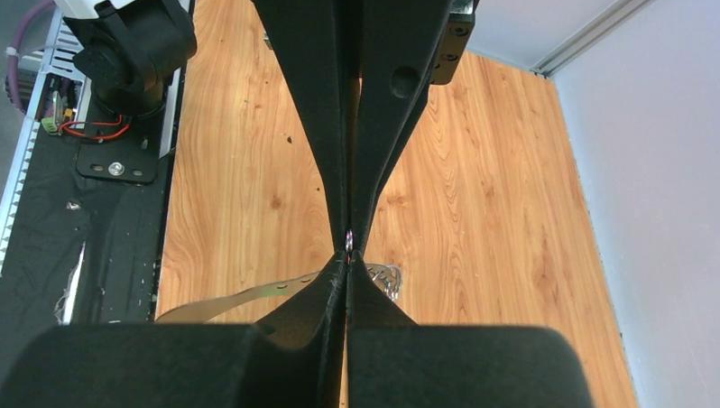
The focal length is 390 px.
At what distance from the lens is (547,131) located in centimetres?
75.7

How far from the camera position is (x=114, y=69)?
1.033 ft

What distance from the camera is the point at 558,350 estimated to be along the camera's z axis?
3.2cm

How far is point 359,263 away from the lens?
0.126m

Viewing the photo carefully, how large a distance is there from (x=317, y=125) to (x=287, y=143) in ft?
1.292

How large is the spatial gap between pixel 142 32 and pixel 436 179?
41.4 centimetres

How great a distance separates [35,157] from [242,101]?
0.218 metres

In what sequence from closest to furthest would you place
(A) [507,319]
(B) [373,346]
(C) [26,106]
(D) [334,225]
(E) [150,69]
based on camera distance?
(B) [373,346], (D) [334,225], (E) [150,69], (C) [26,106], (A) [507,319]

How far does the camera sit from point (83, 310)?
34.9 centimetres

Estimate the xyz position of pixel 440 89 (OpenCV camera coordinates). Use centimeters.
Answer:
(13.8, -19.4, 66.0)

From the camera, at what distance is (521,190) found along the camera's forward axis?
2.179 feet

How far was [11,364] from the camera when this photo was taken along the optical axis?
0.315m

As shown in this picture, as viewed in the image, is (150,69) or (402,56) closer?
(402,56)

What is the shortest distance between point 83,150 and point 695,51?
34.29 inches

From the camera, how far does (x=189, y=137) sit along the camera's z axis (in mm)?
444

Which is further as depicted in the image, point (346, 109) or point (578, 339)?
point (578, 339)

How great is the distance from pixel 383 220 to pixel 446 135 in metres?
0.203

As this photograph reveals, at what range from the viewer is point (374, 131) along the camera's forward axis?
116mm

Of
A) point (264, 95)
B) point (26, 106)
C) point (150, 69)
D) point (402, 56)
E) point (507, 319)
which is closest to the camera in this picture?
point (402, 56)

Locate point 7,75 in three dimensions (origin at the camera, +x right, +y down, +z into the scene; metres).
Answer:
(-0.347, -0.127, 0.384)

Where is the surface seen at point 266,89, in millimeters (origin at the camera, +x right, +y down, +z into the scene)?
(-122, -150, 511)

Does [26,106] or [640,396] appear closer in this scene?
[26,106]

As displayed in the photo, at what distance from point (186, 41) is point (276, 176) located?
180 mm
